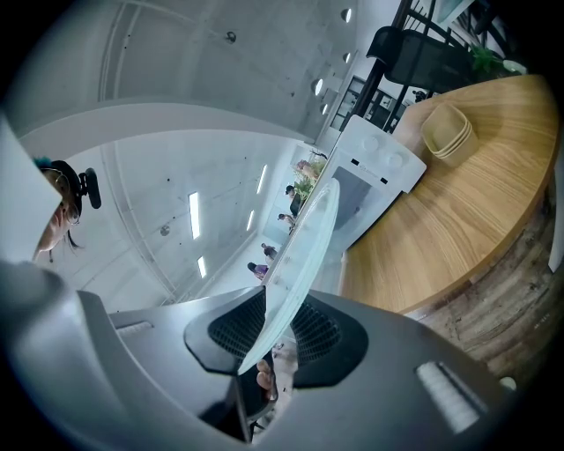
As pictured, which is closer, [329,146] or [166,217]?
[166,217]

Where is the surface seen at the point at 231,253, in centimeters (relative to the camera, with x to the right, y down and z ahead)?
(-221.5, 129.7, 554.6)

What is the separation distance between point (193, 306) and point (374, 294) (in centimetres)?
35.9

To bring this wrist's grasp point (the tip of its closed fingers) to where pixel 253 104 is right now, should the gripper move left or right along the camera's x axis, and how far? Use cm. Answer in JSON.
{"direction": "left", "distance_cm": 63.3}

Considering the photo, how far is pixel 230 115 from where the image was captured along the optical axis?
3.857 feet

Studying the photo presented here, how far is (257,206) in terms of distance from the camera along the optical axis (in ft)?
20.21

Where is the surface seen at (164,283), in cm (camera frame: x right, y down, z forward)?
(-336.8, 170.9, 288.3)

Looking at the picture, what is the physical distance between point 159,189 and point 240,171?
2570 millimetres

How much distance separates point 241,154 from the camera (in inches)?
148.49

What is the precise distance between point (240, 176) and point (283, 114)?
240.5cm

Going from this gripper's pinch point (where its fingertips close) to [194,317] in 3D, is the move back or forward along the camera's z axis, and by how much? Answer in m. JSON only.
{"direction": "back", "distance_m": 0.054}

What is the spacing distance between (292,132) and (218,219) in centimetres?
353.2

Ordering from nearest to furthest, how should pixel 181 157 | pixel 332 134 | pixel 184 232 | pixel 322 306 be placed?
pixel 322 306 → pixel 181 157 → pixel 184 232 → pixel 332 134

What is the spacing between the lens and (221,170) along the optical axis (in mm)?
3398

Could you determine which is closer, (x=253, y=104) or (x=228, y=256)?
(x=253, y=104)

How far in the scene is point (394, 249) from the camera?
0.27 metres

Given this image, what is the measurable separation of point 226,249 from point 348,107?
806.7cm

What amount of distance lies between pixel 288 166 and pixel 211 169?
123.53 inches

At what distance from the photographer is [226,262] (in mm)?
5231

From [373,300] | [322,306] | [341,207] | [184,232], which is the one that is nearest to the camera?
[322,306]

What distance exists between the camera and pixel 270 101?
2.58 metres

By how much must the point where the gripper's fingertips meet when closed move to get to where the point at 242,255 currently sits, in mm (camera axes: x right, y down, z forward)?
(-1737, 1384, 5603)

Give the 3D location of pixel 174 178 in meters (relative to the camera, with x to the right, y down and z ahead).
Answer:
(-2.215, -0.939, 2.242)

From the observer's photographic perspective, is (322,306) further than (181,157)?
No

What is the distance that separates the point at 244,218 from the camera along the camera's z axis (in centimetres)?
596.8

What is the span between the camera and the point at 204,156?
265.6 centimetres

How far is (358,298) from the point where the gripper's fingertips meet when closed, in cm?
33.1
